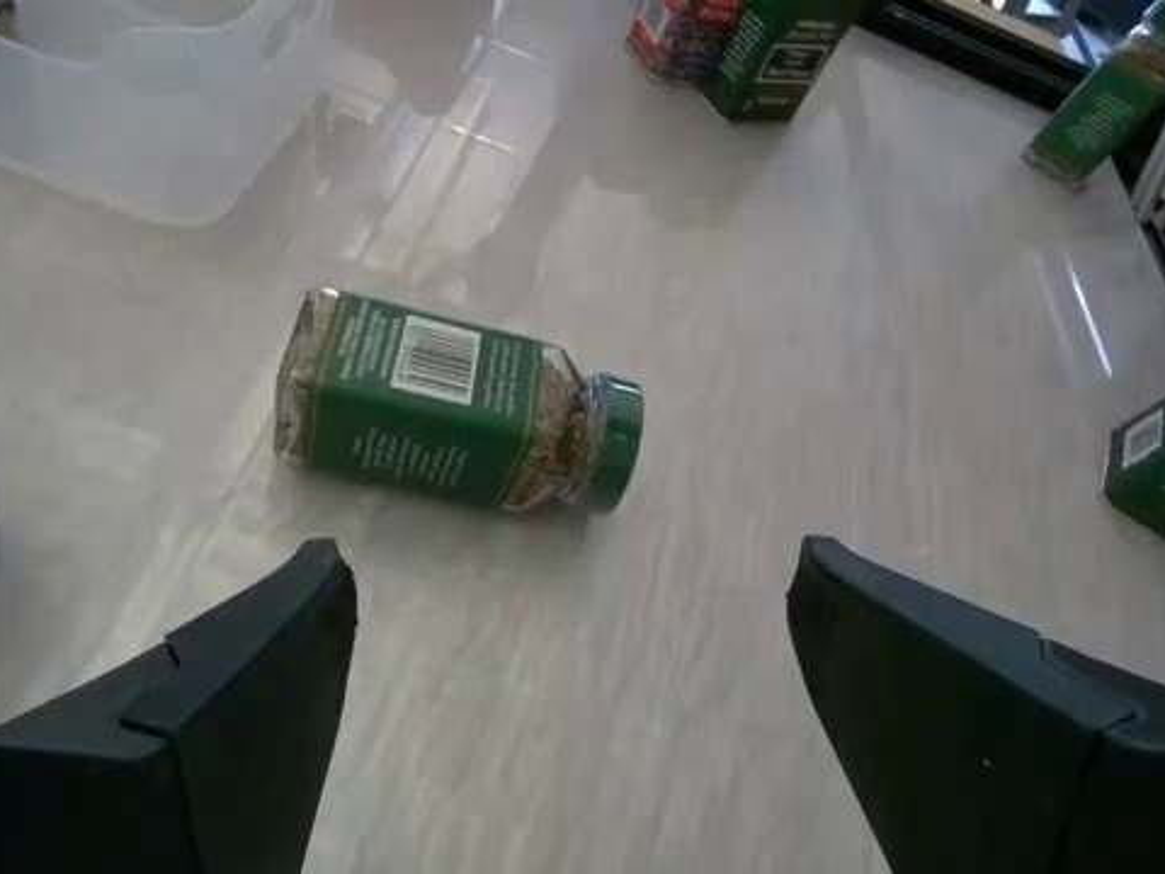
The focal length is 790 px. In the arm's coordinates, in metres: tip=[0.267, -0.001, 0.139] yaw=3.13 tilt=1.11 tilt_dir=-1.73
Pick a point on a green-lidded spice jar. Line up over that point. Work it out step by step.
Green-lidded spice jar: at (433, 404)
Where the gripper would land: (402, 836)
Offset right in the image ≈ -0.010 m (measured in the arm's xy plane; from this camera angle, the point appears right of the landing spot)
Offset up in the image ≈ 0.099 m
Image right, in the arm's axes = (cos(yaw), sin(yaw)) = (cos(3.13), sin(3.13)) = (-1.000, 0.012)
Image up, in the arm's axes = (-sin(yaw), cos(yaw)) = (-0.012, -1.000)
Move = offset right * image right + offset up * image up = -0.010 * (-1.000, 0.012) + 0.099 * (-0.012, -1.000) = (0.009, -0.099) m
Goal = tip + move = (0.267, -0.001) + (0.009, -0.099) = (0.276, -0.100) m
Length of the move = sqrt(0.009^2 + (-0.099)^2) = 0.099 m
Already lined up (within 0.02 m)? 0.099 >= 0.02, so no
